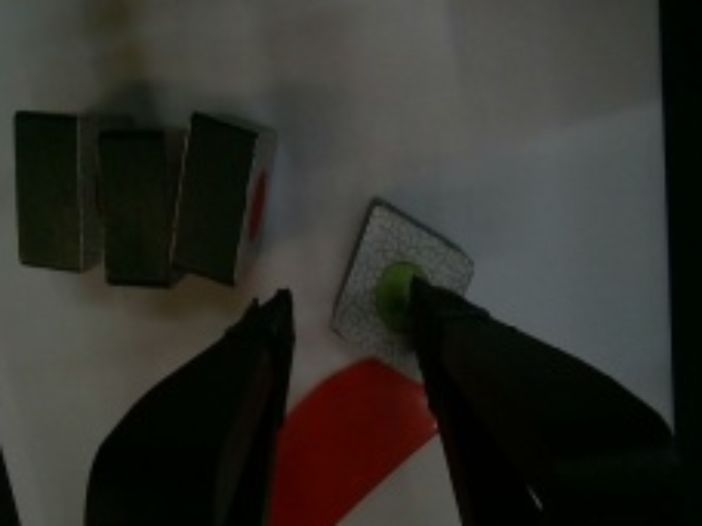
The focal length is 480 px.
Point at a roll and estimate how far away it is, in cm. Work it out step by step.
Pixel: (133, 192)
Endpoints: (100, 207), (173, 207)
Size in pixels = 173 − 100 = 73 px
Real size ≈ 2.4 cm
Distance from the camera = focal length × real size / size in pixels = 480 × 2.4 / 73 = 15.8 cm
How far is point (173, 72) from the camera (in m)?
0.18
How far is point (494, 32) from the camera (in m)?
0.17
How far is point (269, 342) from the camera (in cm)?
10.9
